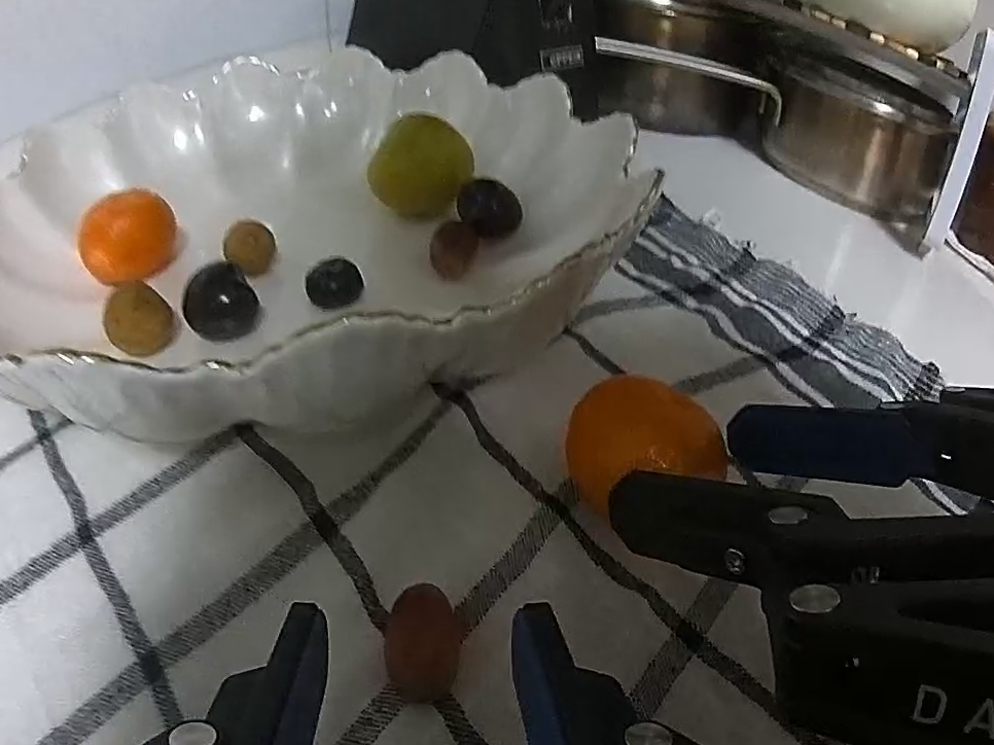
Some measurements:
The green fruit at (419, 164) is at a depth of 25.3 centimeters.
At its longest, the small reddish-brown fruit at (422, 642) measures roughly 2.9 centimeters.
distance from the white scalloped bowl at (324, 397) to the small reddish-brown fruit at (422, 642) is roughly 6.1 centimeters
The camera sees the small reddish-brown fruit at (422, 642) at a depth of 14.0 centimeters.
